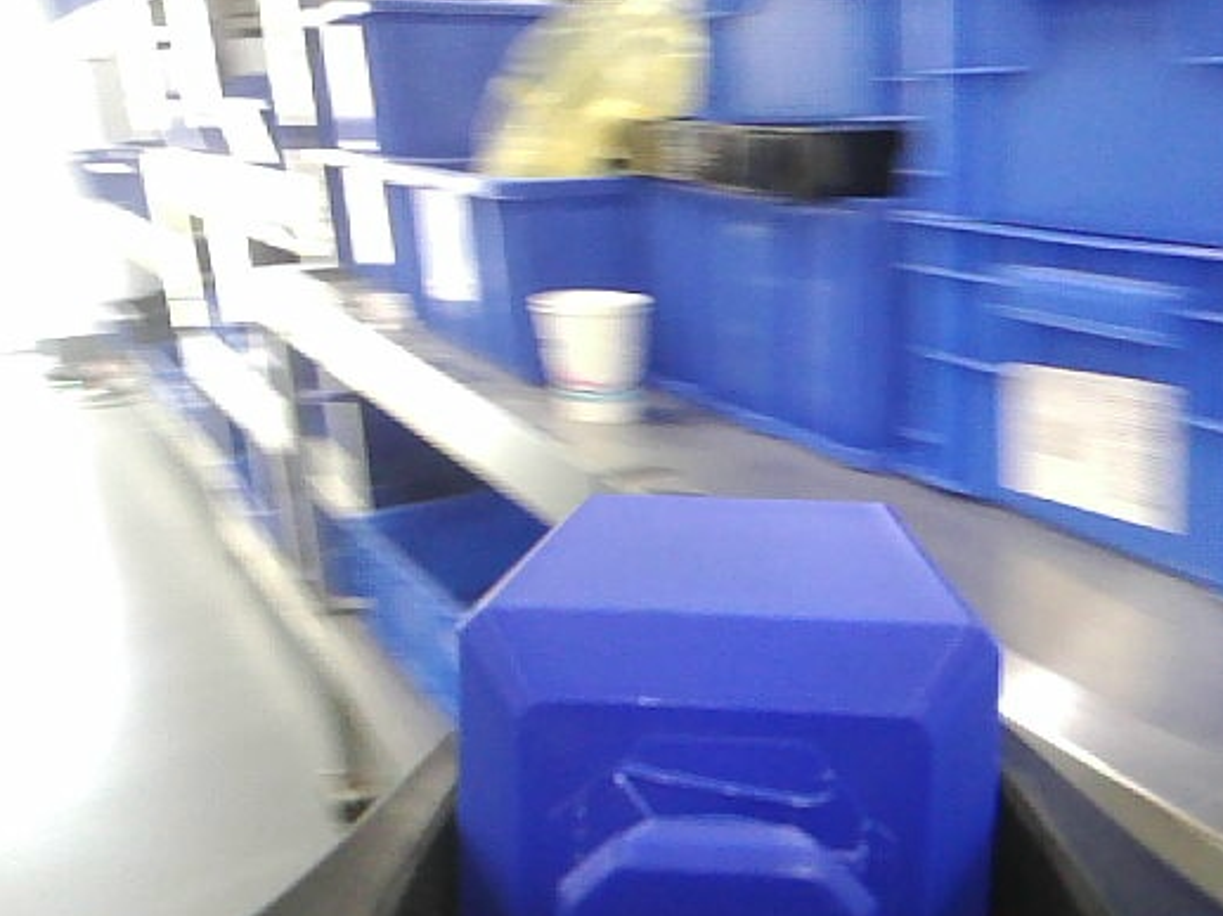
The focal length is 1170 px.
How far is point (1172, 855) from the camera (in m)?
0.385
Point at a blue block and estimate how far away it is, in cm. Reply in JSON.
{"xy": [729, 732], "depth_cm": 9.1}
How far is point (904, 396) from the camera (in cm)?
77.3
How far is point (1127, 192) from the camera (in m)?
0.580
